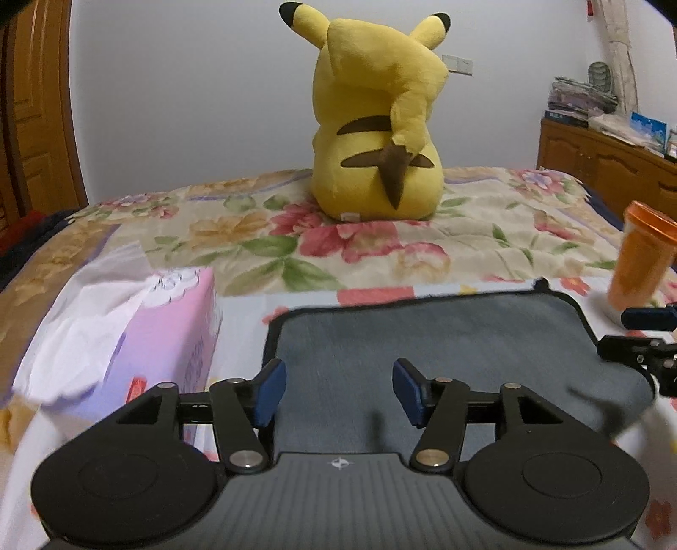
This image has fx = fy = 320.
> how far away is the grey towel at (427, 339) from the camera in this shot
Answer in metres. Leave out the unit.
0.244
> So how far away from us is the pink tissue box at (169, 334) in this picture in metres? Leave out the unit.
0.174
> Measure the straight-line distance from the bed at (486, 245) to the grey towel at (427, 339). Answer in metres. Leave out the unit.
0.289
> Is the yellow Pikachu plush at (376, 122) less than 0.92 m out from the lens? Reply YES or NO.
YES
> The yellow Pikachu plush at (376, 122) is how far from the pink tissue box at (169, 334) in metres? Leave out the unit.
0.433
> I'm wondering how far the spot at pixel (460, 51) is from the spot at pixel (308, 435). Answer in metres. Leave out the unit.
1.749
